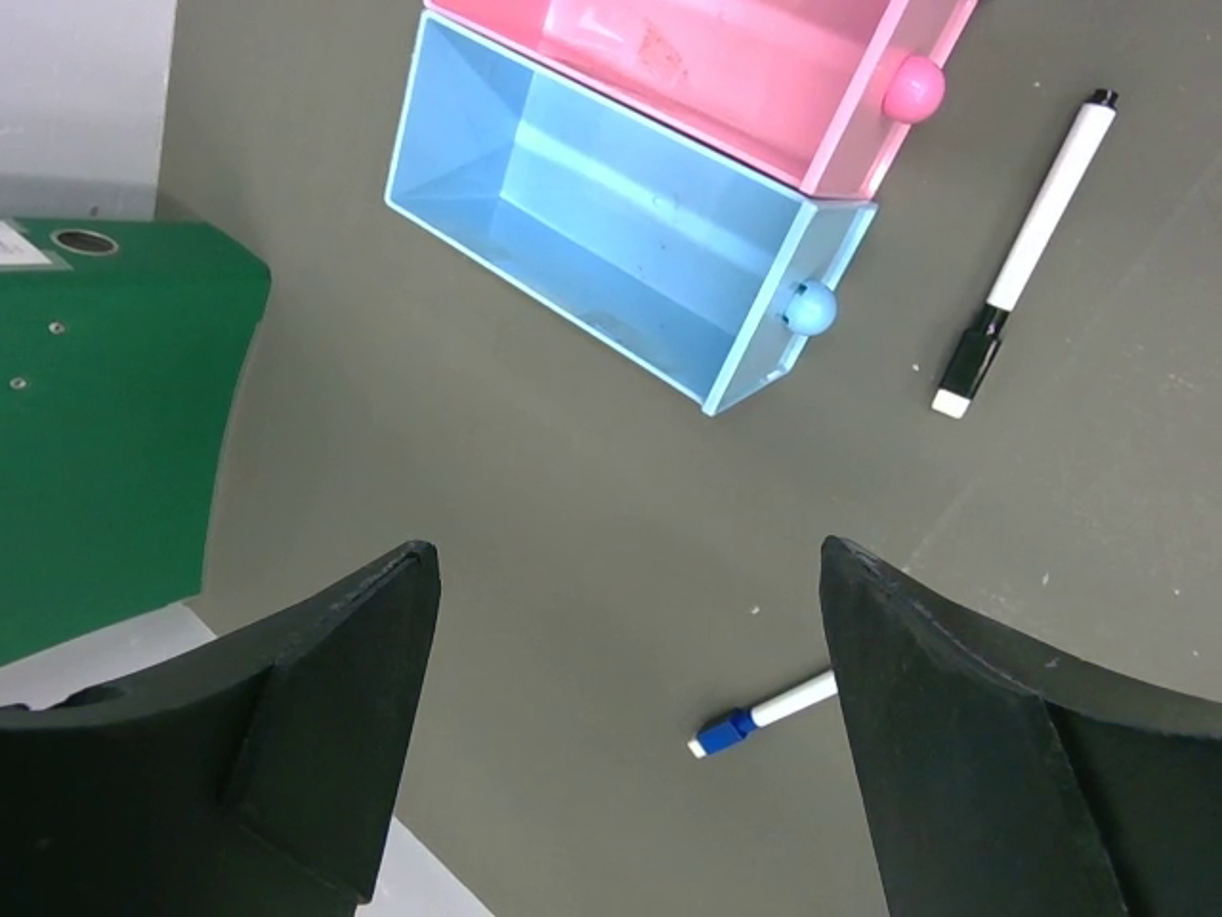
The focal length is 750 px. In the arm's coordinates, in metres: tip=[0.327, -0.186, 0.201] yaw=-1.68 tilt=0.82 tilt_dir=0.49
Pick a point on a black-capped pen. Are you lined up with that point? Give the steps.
Black-capped pen: pixel (1026, 249)
Going straight down, the gripper lands at: (863, 423)
Error right in the picture ≈ 0.053 m
Error up in the picture ≈ 0.066 m
Picture right, in the arm's axes = (cos(yaw), sin(yaw)) = (cos(-1.68), sin(-1.68)) = (-0.109, -0.994)
Picture up, in the arm's axes = (-sin(yaw), cos(yaw)) = (0.994, -0.109)
Move = error right · picture right + error up · picture up = 0.053 · (-0.109, -0.994) + 0.066 · (0.994, -0.109) = (0.060, -0.060) m
Target = tip + move = (0.327, -0.186) + (0.060, -0.060) = (0.387, -0.246) m
Distance to move = √(0.060² + (-0.060)²) = 0.085 m
Lined up (within 0.02 m)? 0.085 ≥ 0.02, so no
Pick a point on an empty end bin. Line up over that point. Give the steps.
Empty end bin: pixel (631, 241)
Going straight down, the gripper lands at: (863, 423)
Error right in the picture ≈ -0.103 m
Error up in the picture ≈ 0.073 m
Picture right, in the arm's axes = (cos(yaw), sin(yaw)) = (cos(-1.68), sin(-1.68)) = (-0.109, -0.994)
Picture up, in the arm's axes = (-sin(yaw), cos(yaw)) = (0.994, -0.109)
Move = error right · picture right + error up · picture up = -0.103 · (-0.109, -0.994) + 0.073 · (0.994, -0.109) = (0.084, 0.094) m
Target = tip + move = (0.327, -0.186) + (0.084, 0.094) = (0.411, -0.092) m
Distance to move = √(0.084² + 0.094²) = 0.126 m
Lined up to begin with (within 0.02 m)? 0.126 ≥ 0.02, so no
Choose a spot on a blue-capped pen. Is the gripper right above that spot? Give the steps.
Blue-capped pen: pixel (764, 719)
Going straight down, the gripper lands at: (863, 423)
Error right in the picture ≈ -0.035 m
Error up in the picture ≈ -0.142 m
Picture right, in the arm's axes = (cos(yaw), sin(yaw)) = (cos(-1.68), sin(-1.68)) = (-0.109, -0.994)
Picture up, in the arm's axes = (-sin(yaw), cos(yaw)) = (0.994, -0.109)
Move = error right · picture right + error up · picture up = -0.035 · (-0.109, -0.994) + (-0.142) · (0.994, -0.109) = (-0.137, 0.050) m
Target = tip + move = (0.327, -0.186) + (-0.137, 0.050) = (0.190, -0.136) m
Distance to move = √((-0.137)² + 0.050²) = 0.146 m
Lined up (within 0.02 m)? 0.146 ≥ 0.02, so no
